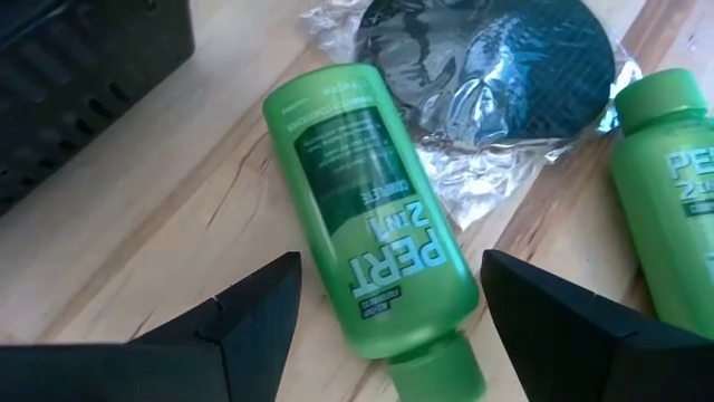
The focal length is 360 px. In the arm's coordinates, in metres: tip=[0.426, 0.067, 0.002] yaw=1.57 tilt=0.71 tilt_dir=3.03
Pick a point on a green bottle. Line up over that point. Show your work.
Green bottle: pixel (368, 262)
Spot straight below the gripper: (399, 262)
Error right in the picture ~ -0.011 m
Error up in the picture ~ -0.003 m
Picture right, in the arm's axes = (cos(yaw), sin(yaw)) = (cos(1.57), sin(1.57)) = (0.001, 1.000)
Picture up, in the arm's axes = (-sin(yaw), cos(yaw)) = (-1.000, 0.001)
Move = error right * picture right + error up * picture up = -0.011 * (0.001, 1.000) + (-0.003) * (-1.000, 0.001) = (0.003, -0.011) m
Goal = tip + move = (0.426, 0.067) + (0.003, -0.011) = (0.429, 0.056) m
Distance to move = sqrt(0.003**2 + (-0.011)**2) = 0.011 m
Lined up to begin with (within 0.02 m)? 0.011 < 0.02, so yes
